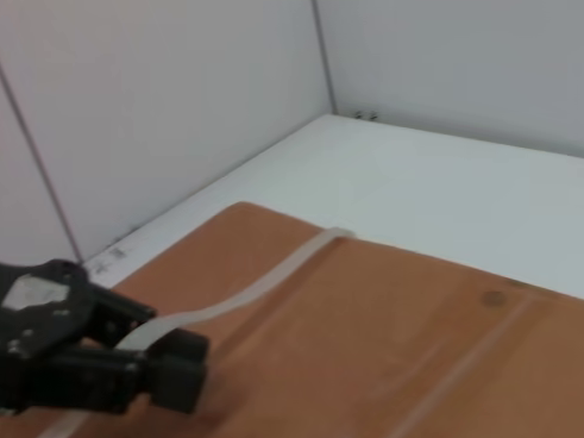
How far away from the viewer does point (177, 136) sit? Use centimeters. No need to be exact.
Approx. 92cm.
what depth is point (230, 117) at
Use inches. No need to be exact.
Approx. 38in.
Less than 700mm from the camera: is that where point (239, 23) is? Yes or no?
No.
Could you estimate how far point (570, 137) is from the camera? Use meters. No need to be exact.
Approx. 0.80m.
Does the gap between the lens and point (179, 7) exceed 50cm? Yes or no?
Yes.
